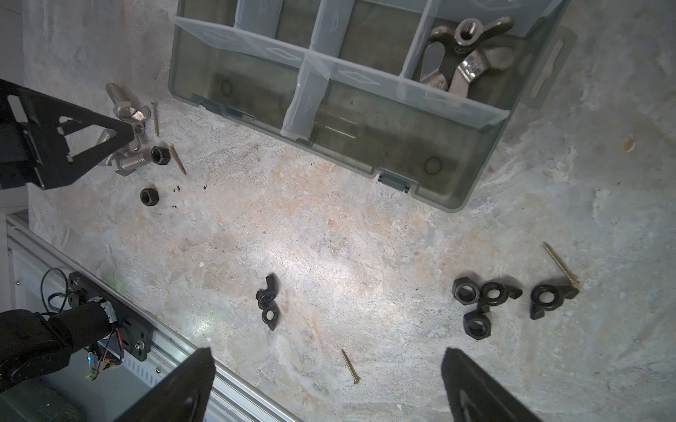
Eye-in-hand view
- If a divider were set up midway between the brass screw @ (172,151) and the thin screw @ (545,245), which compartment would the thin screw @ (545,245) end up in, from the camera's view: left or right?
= right
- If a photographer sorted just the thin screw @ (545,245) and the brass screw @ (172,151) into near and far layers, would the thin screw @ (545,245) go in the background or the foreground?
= the foreground
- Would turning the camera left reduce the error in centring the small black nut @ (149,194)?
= yes
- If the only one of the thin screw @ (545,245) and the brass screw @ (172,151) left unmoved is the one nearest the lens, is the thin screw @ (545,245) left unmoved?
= yes
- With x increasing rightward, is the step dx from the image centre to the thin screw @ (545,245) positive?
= yes
